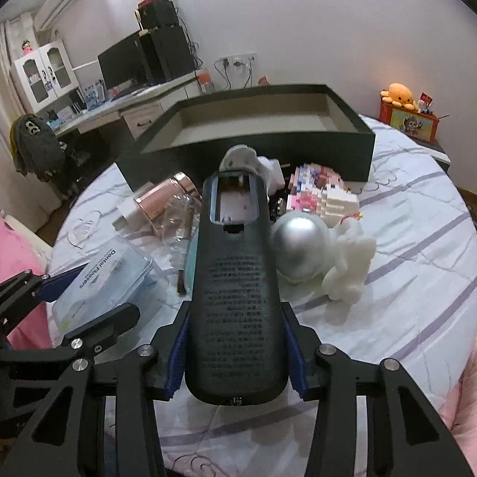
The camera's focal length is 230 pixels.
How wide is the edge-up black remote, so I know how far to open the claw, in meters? 0.042 m
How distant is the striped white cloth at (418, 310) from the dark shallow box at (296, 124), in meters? 0.310 m
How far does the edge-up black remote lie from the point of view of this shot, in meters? 0.089 m
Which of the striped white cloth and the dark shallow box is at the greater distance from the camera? the dark shallow box
